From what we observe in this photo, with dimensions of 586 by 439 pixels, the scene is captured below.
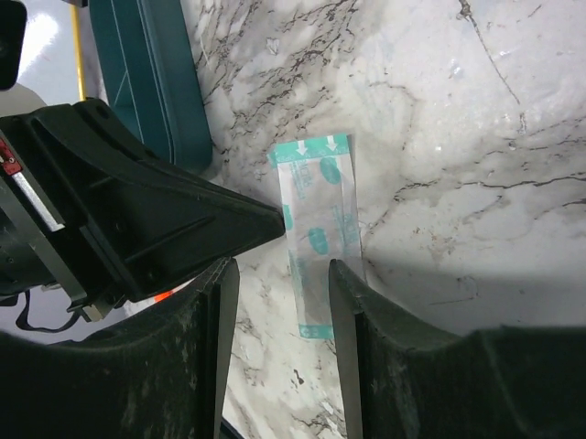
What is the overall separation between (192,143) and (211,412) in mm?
178

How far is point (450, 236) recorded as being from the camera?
0.119m

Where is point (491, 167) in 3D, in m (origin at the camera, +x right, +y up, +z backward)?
(0.057, 0.016, -0.105)

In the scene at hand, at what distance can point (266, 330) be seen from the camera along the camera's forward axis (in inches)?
9.27

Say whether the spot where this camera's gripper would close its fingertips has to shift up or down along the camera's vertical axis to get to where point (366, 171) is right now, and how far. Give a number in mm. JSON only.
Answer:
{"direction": "up", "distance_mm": 40}

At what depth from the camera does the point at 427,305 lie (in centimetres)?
13.1

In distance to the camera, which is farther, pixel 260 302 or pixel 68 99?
pixel 68 99

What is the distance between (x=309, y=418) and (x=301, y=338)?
52 millimetres

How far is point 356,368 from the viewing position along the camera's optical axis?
0.266ft

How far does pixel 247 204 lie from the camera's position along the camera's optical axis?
18.4cm

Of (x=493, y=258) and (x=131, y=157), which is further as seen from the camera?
(x=131, y=157)

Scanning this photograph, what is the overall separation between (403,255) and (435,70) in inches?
2.56

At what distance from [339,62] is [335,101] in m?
0.015

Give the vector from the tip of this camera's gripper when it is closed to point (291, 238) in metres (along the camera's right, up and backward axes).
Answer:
(0.004, 0.011, -0.036)

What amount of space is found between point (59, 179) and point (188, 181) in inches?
2.23

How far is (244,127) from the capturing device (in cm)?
21.2

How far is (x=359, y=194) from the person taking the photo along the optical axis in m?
0.148

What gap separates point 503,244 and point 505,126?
0.034 m

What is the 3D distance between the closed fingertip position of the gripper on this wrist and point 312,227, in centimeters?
3.2

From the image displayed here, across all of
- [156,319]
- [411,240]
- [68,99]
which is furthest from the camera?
[68,99]

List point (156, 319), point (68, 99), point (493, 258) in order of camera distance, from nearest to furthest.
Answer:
point (156, 319), point (493, 258), point (68, 99)

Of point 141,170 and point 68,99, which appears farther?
point 68,99

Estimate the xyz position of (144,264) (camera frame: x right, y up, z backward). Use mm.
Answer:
(-79, -22, -186)

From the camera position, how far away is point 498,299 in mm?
110

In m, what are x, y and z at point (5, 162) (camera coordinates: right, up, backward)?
(-0.121, 0.025, -0.148)

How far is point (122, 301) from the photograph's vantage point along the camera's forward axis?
18.9 cm

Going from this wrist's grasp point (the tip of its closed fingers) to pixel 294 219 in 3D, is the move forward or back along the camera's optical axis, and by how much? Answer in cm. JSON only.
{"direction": "forward", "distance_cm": 3.2}
